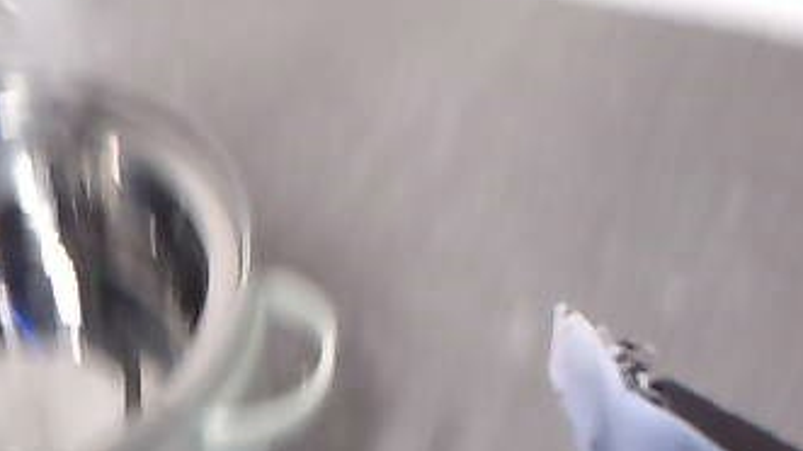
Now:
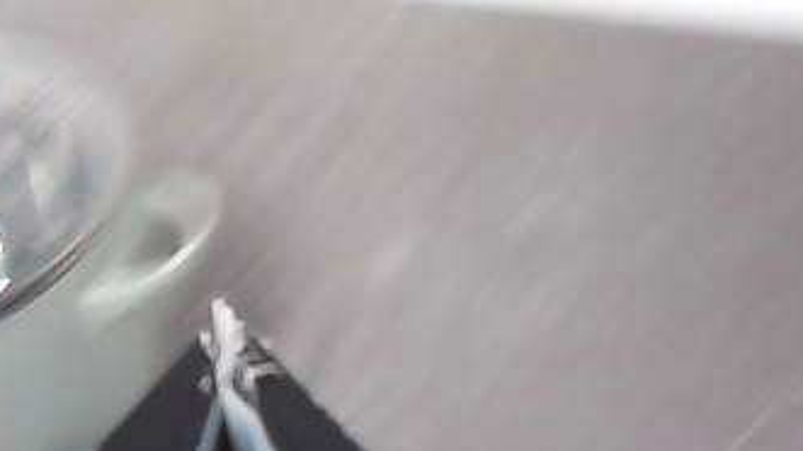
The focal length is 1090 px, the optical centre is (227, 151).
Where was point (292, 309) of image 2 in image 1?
[414, 378]
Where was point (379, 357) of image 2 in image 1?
[514, 449]
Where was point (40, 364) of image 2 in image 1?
out of view
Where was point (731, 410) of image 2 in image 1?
out of view
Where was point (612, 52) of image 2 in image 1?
[774, 73]
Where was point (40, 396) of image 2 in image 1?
out of view
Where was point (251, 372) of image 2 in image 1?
on the gripper
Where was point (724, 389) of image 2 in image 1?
out of view
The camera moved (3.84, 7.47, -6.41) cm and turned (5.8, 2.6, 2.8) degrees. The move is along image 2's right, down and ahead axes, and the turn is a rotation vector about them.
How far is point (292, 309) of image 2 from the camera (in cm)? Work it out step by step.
Same point in image 1: (414, 378)
Lens distortion: small
With the camera's turn undone = (414, 378) rotated by (-5.8, -2.6, -2.8) degrees = (381, 485)
Shift in y = 485 - 309 = 176 px
Pixels from centre = 485 - 151 = 334 px
Depth = (focal length * move down - pixels from centre * move ahead) / shift = (1090 * 7.47 - 334 * (-6.41)) / 176 = (8142.3 - (-2140.94)) / 176 = 10283.24 / 176 = 58.4 cm
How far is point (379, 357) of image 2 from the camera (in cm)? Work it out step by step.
Same point in image 1: (514, 449)
Lens distortion: small
With the camera's turn undone = (514, 449) rotated by (-5.8, -2.6, -2.8) degrees = (487, 553)
Shift in y = 553 - 357 = 196 px
Pixels from centre = 553 - 151 = 402 px
Depth = (focal length * move down - pixels from centre * move ahead) / shift = (1090 * 7.47 - 402 * (-6.41)) / 196 = (8142.3 - (-2576.82)) / 196 = 10719.12 / 196 = 54.7 cm
